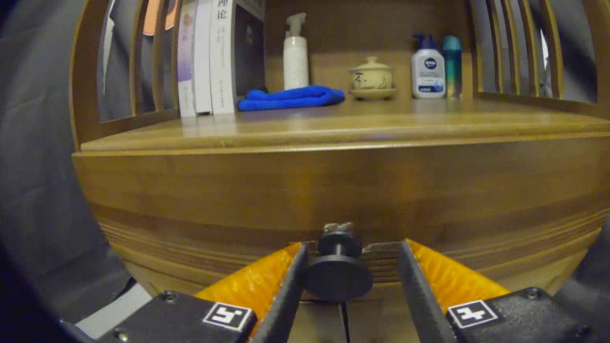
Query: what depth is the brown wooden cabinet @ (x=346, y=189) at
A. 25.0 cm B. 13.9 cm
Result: B.
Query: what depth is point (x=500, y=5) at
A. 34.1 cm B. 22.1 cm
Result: B.
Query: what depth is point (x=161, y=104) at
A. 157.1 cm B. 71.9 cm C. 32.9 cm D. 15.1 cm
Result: C.
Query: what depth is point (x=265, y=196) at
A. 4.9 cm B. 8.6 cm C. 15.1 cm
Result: C.
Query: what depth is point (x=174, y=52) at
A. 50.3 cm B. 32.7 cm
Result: B.
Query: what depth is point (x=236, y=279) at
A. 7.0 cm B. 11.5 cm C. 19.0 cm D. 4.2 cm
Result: B.
